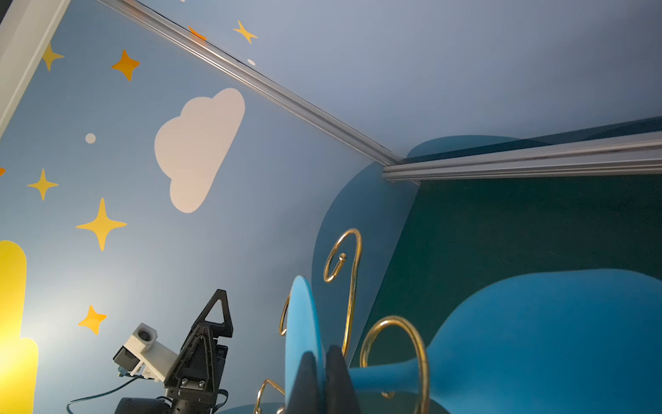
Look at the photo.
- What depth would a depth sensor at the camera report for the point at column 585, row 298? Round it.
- 5 inches
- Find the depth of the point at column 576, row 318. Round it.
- 5 inches
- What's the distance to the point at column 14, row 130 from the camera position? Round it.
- 23 inches
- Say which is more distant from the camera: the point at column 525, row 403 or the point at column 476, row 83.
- The point at column 476, row 83
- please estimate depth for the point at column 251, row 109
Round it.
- 29 inches
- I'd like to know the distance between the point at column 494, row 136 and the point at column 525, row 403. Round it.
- 19 inches
